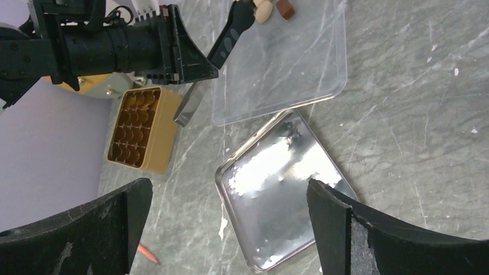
Measured sideways from the fingers, the position of the metal tray located at 263,176 is 4.2 cm to the right.
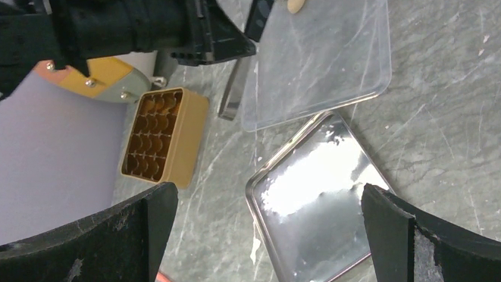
Measured sideways from the fingers, the position of the metal tray located at 305,188 is 3.6 cm to the right.
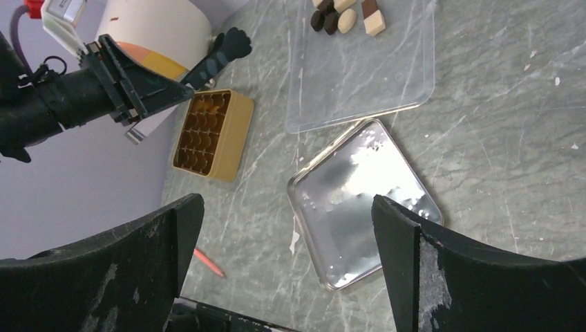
Measured sideways from the fingers, the position of the metal tray located at 361,169 is 9.1 cm to the right.
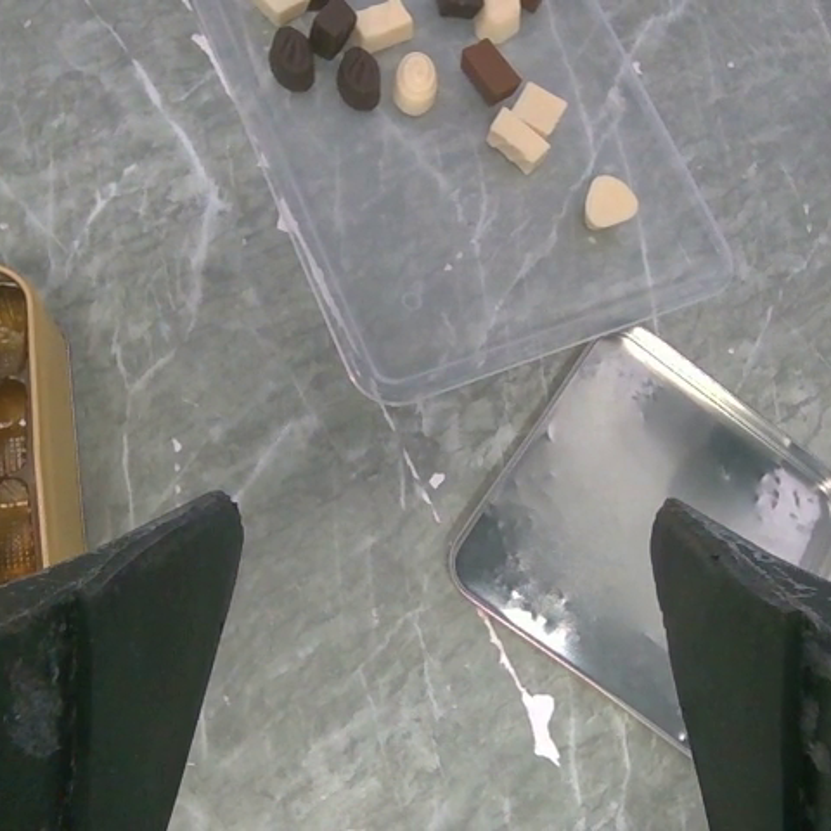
Measured sideways from the fingers, the position of the metal tray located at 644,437 is 10.2 cm to the right.
